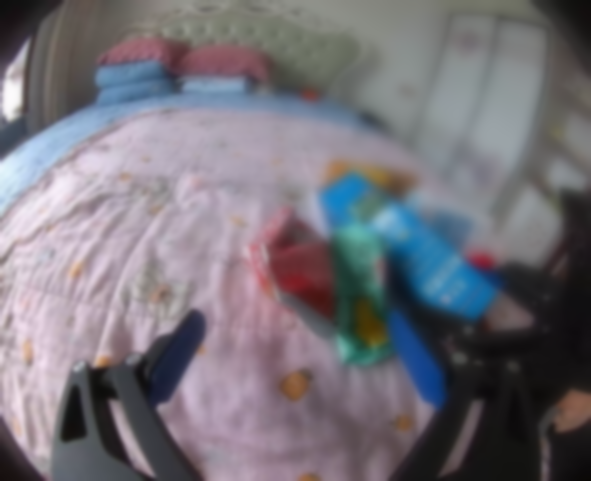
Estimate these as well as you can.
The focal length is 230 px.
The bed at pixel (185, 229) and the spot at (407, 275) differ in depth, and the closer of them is the spot at (407, 275).
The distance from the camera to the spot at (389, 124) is 71.9in.
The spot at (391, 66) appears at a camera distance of 55.3in.
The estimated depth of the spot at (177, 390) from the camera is 3.8in.
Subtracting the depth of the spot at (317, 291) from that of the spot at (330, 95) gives 55.0in.
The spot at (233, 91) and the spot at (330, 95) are 33.6in apart.
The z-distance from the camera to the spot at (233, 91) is 41.2in.
